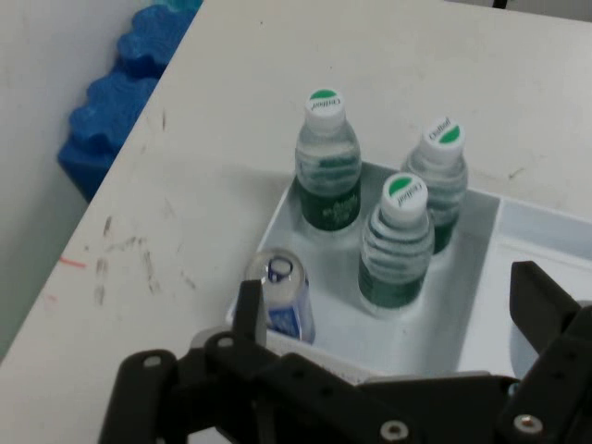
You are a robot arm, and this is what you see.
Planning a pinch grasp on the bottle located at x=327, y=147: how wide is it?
About 5.6 centimetres

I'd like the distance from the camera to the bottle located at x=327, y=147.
About 46.4 centimetres

